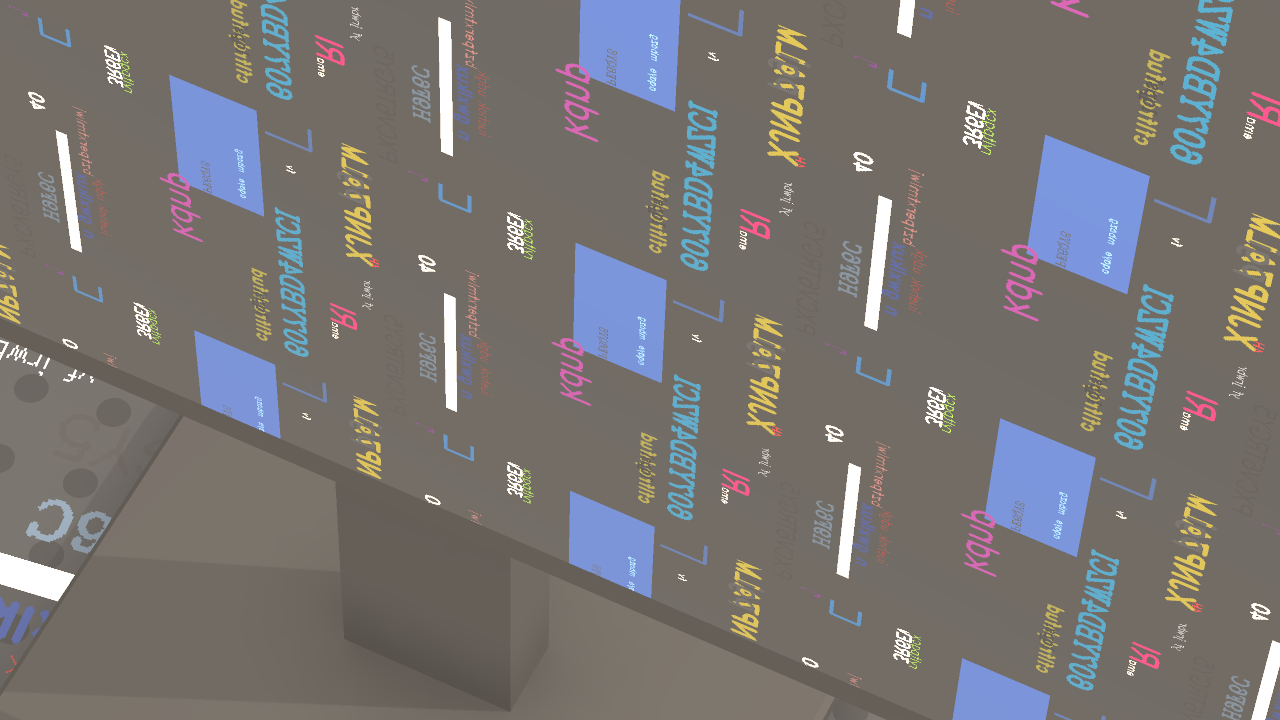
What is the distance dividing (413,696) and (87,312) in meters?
0.168

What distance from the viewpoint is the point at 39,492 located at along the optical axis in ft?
4.687

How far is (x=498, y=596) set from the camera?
4.354 ft

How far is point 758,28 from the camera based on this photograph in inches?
41.22

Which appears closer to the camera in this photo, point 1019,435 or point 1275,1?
point 1275,1

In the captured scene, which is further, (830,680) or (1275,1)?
(830,680)

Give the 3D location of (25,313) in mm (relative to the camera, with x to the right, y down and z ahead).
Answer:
(-170, -13, 1304)

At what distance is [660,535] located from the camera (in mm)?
1239

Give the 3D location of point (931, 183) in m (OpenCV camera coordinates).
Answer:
(0.066, -0.040, 1.062)

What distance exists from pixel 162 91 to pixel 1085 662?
0.274m

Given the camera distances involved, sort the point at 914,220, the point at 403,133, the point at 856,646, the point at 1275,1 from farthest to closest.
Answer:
1. the point at 856,646
2. the point at 403,133
3. the point at 914,220
4. the point at 1275,1

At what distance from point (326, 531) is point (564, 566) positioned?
0.505 feet

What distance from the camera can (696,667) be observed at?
1388mm

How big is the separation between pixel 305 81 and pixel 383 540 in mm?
220

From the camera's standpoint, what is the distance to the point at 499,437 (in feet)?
4.061

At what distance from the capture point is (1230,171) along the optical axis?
100.9 cm

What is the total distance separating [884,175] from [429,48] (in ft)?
0.389

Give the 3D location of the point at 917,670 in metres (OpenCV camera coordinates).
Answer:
(0.073, 0.081, 1.232)

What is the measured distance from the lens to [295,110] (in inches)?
45.69

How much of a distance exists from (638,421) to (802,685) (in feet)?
0.683

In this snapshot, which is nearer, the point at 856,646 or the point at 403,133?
the point at 403,133

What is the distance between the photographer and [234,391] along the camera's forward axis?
4.213 feet

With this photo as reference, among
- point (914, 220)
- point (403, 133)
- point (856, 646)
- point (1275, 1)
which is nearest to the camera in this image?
point (1275, 1)
